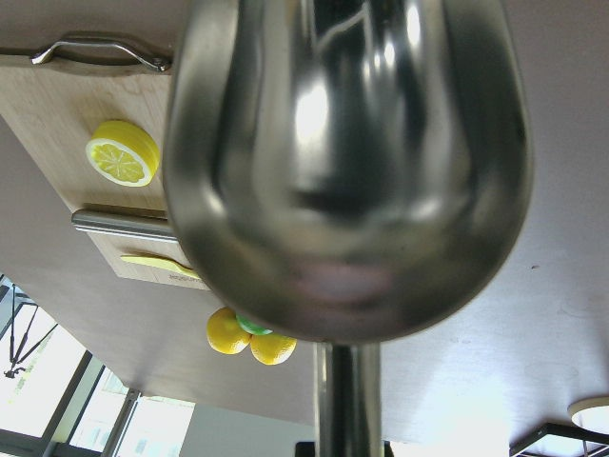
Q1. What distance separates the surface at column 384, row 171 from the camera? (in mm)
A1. Close to 104 mm.

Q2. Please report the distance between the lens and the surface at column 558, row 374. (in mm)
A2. It's 621 mm away.

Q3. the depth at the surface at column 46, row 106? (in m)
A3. Estimated at 0.379 m.

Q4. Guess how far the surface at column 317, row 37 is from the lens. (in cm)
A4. That's 10.0 cm.

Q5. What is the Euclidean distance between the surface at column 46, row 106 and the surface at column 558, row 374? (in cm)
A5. Roughly 70.3 cm.

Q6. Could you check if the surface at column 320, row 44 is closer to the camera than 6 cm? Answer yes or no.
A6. No

